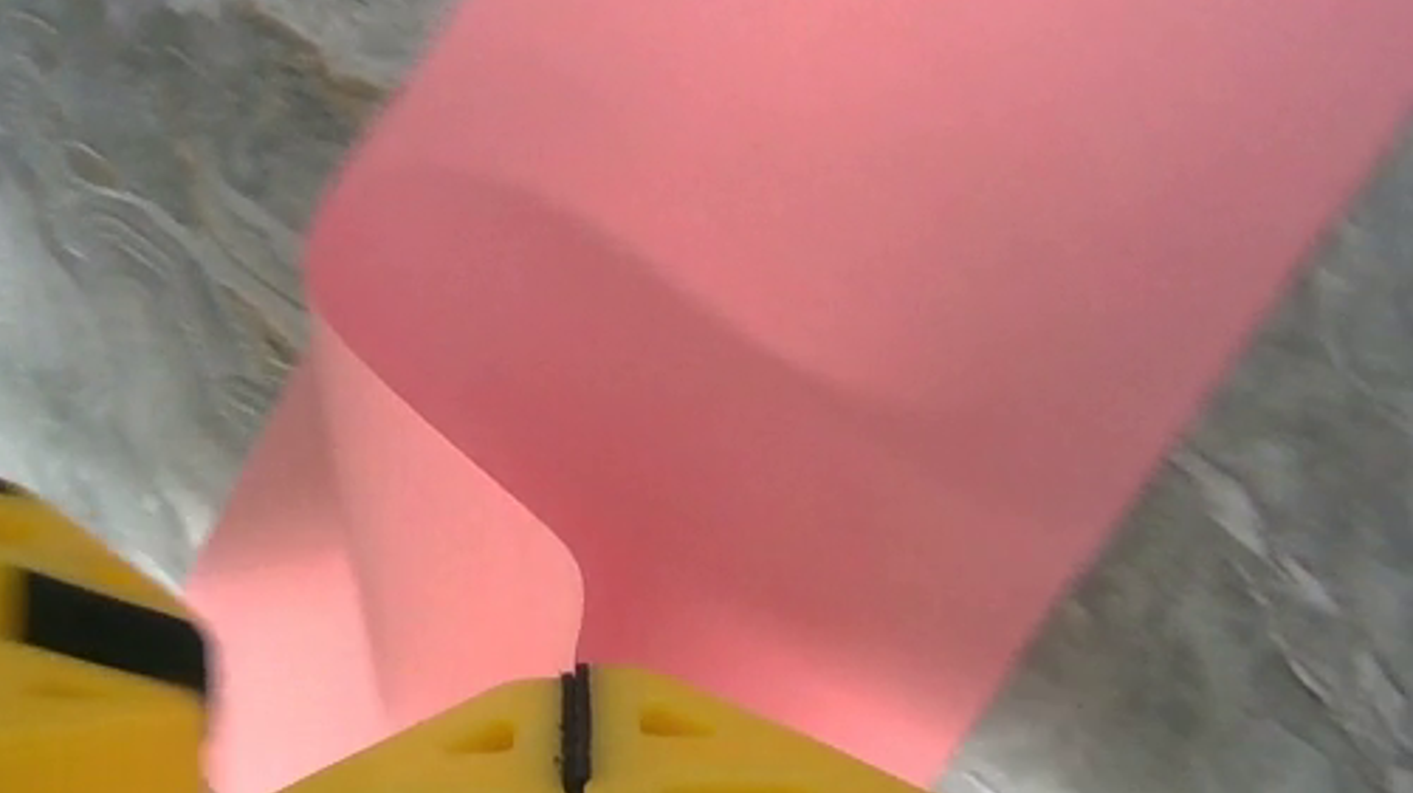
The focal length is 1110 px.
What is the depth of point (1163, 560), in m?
0.100
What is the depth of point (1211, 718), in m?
0.099
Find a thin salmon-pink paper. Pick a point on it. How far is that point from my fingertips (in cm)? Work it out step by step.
Where the fingertips would meet: at (574, 731), depth ≈ 9.3 cm
Thin salmon-pink paper: at (949, 9), depth ≈ 11.0 cm
Forward = object depth - fingertip depth = 11.0 - 9.3 = 1.7 cm
Right of the fingertips ≈ 3.8 cm
Down from the fingertips ≈ -6.6 cm
Straight-line distance = sqrt(forward^2 + right^2 + down^2) = sqrt(1.7^2 + 3.8^2 + (-6.6)^2) = 7.8 cm
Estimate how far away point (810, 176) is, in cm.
11.8
